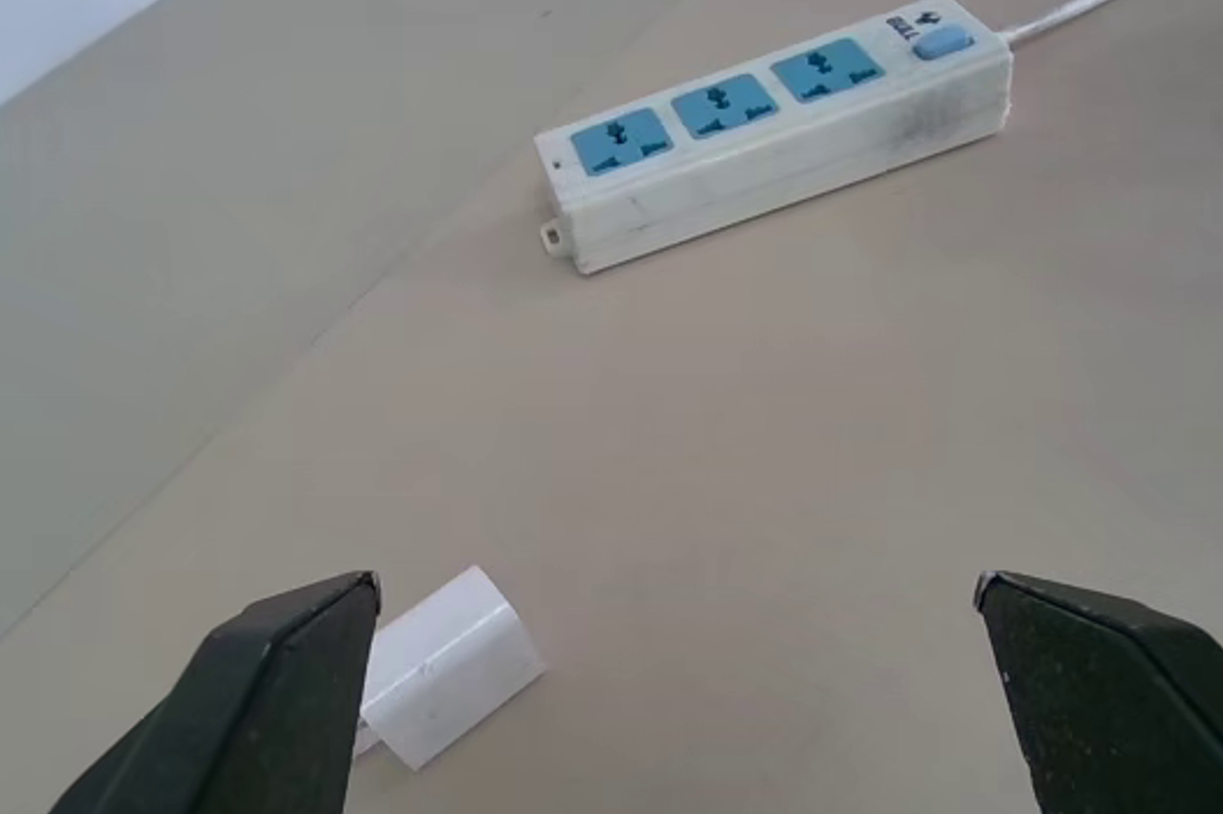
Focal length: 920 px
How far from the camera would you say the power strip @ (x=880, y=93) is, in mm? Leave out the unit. 321
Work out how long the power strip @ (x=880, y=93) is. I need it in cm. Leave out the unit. 16.7
